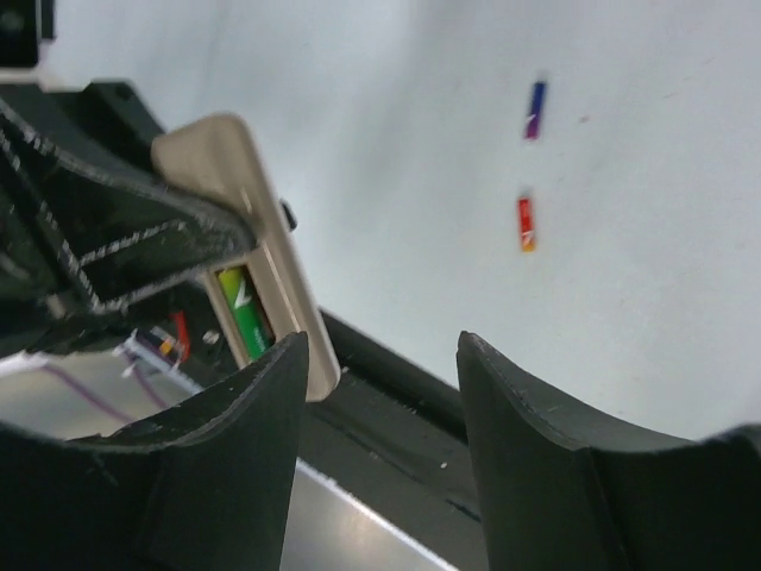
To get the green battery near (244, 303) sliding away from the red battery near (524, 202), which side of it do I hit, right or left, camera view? right
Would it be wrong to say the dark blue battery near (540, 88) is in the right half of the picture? no
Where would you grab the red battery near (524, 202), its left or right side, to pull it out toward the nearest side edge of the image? right
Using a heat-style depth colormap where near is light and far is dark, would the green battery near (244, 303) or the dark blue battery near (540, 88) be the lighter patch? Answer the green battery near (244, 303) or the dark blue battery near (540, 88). the green battery
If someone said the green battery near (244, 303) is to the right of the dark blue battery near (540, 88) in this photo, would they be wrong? yes
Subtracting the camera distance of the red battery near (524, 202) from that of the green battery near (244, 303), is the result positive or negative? negative
